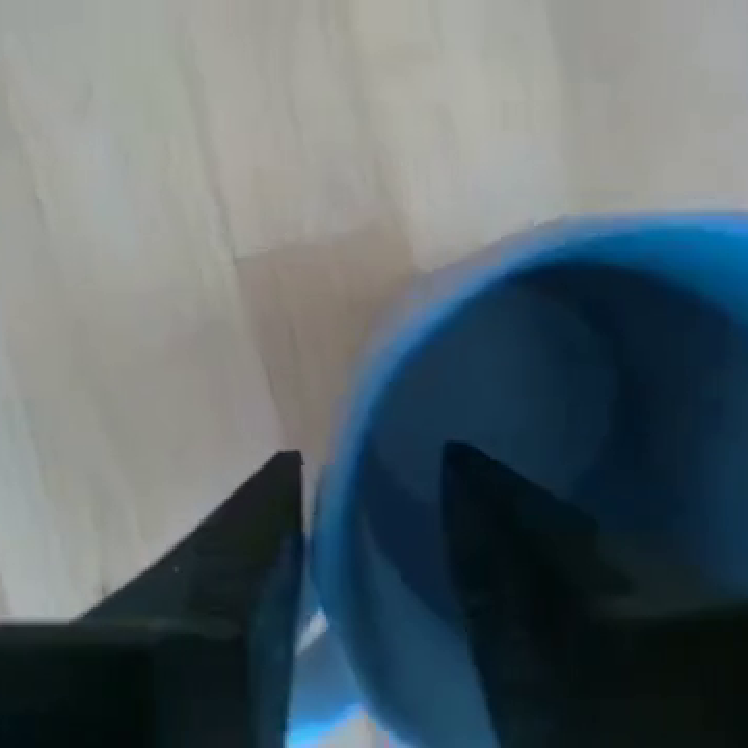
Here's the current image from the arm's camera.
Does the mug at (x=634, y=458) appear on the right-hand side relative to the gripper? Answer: Yes.
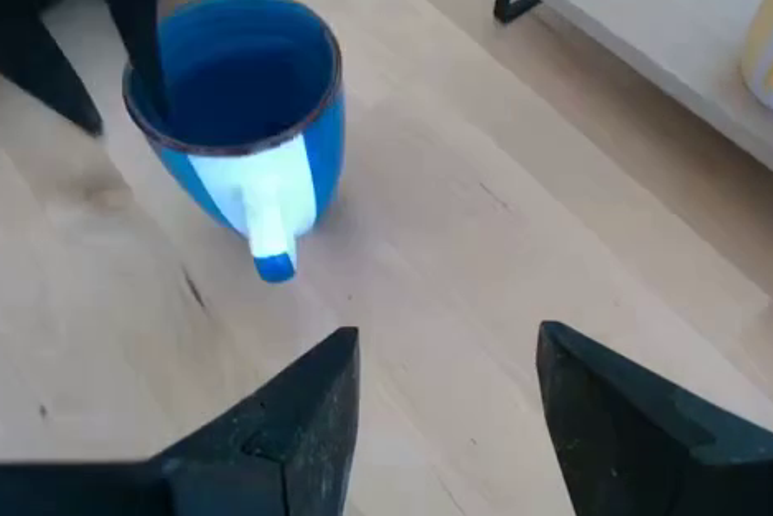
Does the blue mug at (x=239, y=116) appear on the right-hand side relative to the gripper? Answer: No.
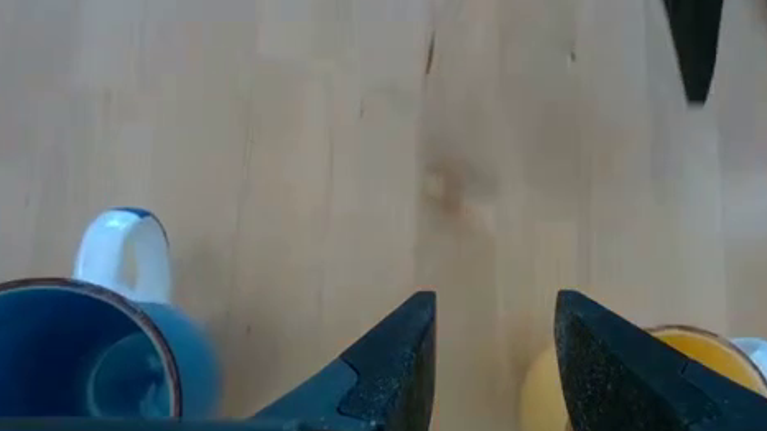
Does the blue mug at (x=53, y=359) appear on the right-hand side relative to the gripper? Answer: No.
